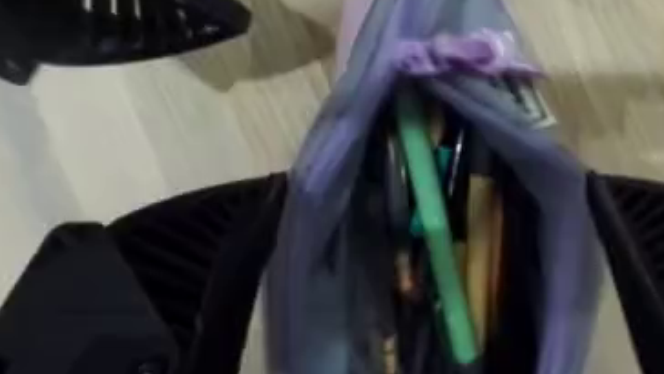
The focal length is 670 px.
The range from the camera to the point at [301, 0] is 12.0 inches.
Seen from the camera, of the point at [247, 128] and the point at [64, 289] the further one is the point at [247, 128].
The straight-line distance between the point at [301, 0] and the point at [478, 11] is 3.9 inches.
